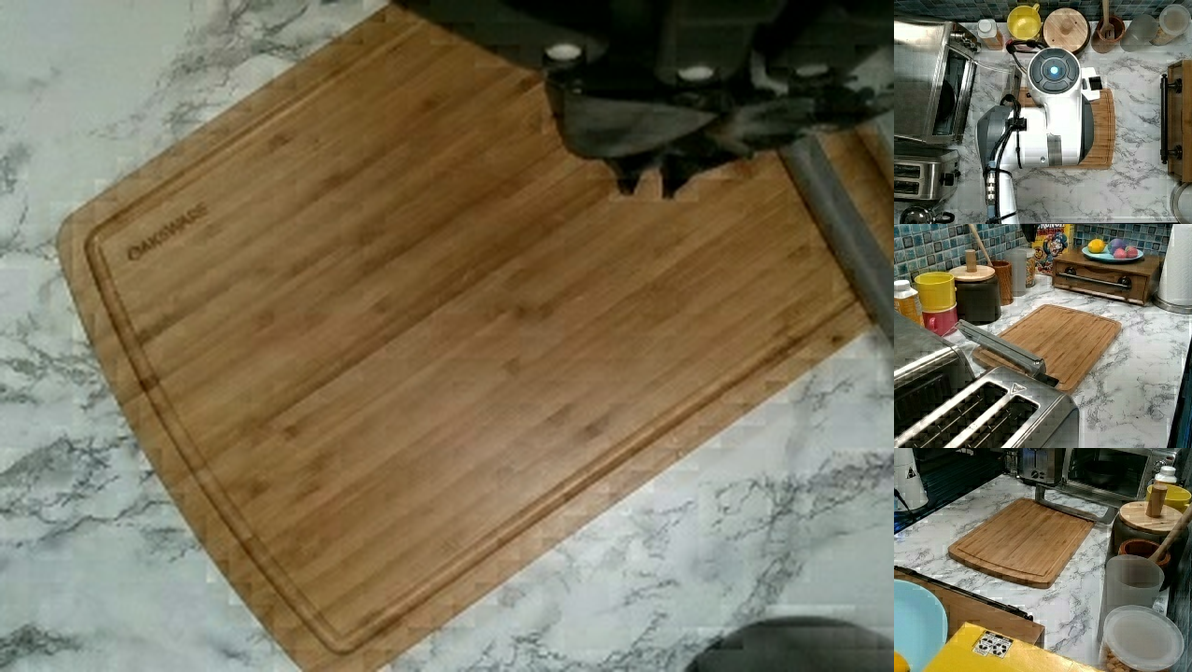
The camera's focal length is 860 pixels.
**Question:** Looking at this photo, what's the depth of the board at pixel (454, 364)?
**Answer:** The depth of the board at pixel (454, 364) is 0.456 m.

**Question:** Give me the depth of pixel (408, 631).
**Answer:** The range from the camera to pixel (408, 631) is 0.449 m.

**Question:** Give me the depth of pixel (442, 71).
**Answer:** The photo places pixel (442, 71) at a depth of 0.470 m.

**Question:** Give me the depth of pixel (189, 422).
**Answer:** The z-distance from the camera to pixel (189, 422) is 0.468 m.

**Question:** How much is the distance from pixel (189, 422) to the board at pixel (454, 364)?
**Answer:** A string stretched from pixel (189, 422) to the board at pixel (454, 364) would measure 0.144 m.

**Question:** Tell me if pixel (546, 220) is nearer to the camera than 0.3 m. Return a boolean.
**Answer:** False

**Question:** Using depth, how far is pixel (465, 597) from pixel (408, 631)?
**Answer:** Pixel (408, 631) lies at a distance from pixel (465, 597) of about 0.034 m.

